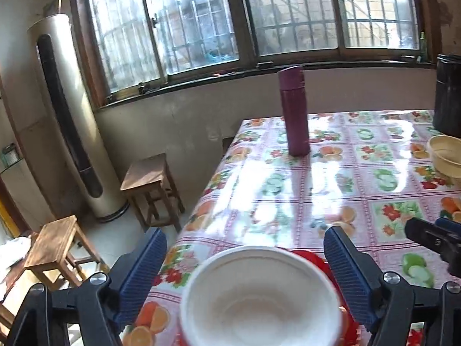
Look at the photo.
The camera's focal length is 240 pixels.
the purple flask @ (291, 78) how wide
In millimetres, please. Roughly is fine. Write numbers in words.
Answer:
Fifty-eight millimetres
Between the white bowl @ (261, 317) and the purple flask @ (291, 78), which is further from where the shot was taken?
Answer:
The purple flask
